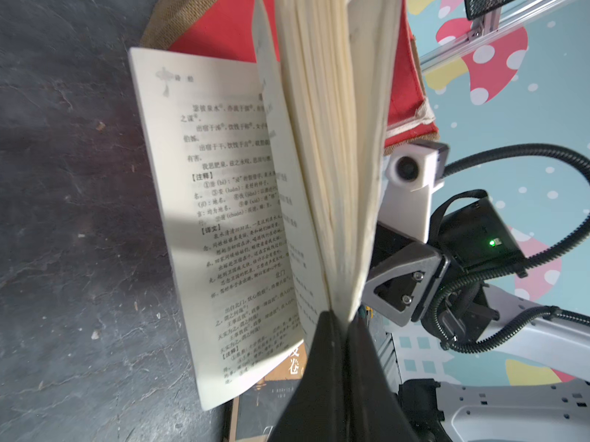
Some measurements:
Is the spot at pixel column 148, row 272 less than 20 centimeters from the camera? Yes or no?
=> No
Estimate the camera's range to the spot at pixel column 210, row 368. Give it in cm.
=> 11.5 centimeters
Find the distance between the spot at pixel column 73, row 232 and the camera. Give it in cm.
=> 19.4 centimeters
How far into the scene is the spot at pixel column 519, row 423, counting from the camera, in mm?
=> 349 millimeters
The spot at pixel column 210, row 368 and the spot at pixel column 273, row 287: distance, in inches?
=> 1.8 inches
